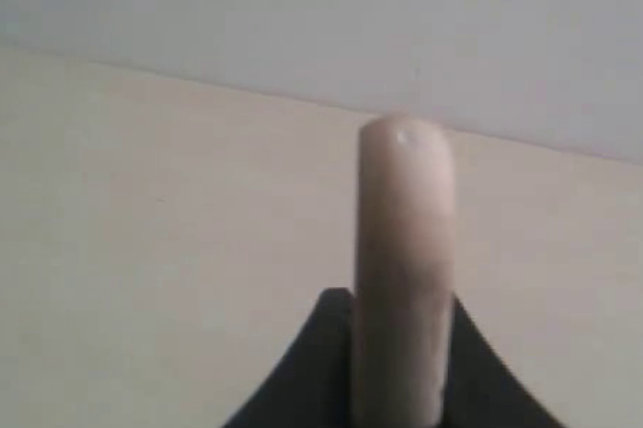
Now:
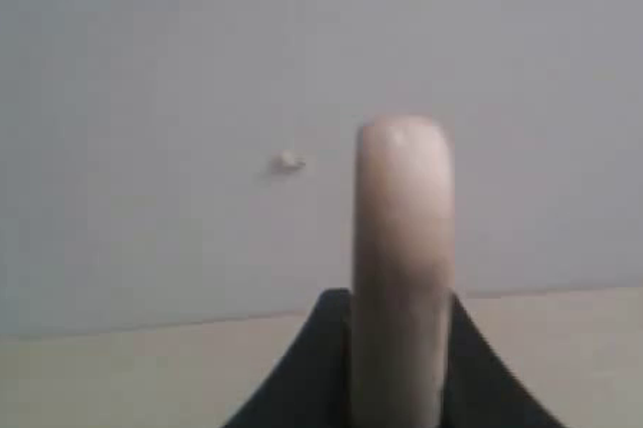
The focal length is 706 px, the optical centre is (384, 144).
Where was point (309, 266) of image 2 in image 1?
[303, 48]
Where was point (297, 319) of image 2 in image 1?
[274, 97]
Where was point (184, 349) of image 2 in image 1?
[159, 90]
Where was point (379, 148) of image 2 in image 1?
moved
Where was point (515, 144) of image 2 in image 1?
out of view
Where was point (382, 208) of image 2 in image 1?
moved
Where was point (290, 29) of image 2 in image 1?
out of view
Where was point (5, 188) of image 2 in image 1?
out of view
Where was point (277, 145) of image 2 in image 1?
out of view
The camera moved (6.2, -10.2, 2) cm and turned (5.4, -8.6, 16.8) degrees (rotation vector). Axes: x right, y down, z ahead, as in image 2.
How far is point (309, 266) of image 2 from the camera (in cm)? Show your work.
Same point in image 1: (303, 48)
Lens distortion: small
Without the rotation = (303, 48) rotated by (-5.4, 8.6, -16.8) degrees = (394, 126)
Parallax in y = 126 - 266 = -140 px
Pixels from centre = 126 - 144 = -18 px
Depth = (focal length · move down - pixels from centre · move ahead) / parallax = (706 · (-10.2) - (-18) · 2) / (-140) = (-7201.2 - (-36)) / (-140) = -7165.2 / (-140) = 51.2 cm
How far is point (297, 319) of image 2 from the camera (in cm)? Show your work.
Same point in image 1: (274, 97)
Lens distortion: small
Without the rotation = (274, 97) rotated by (-5.4, 8.6, -16.8) degrees = (380, 181)
Parallax in y = 181 - 319 = -138 px
Pixels from centre = 181 - 144 = 37 px
Depth = (focal length · move down - pixels from centre · move ahead) / parallax = (706 · (-10.2) - 37 · 2) / (-138) = (-7201.2 - 74) / (-138) = -7275.2 / (-138) = 52.7 cm
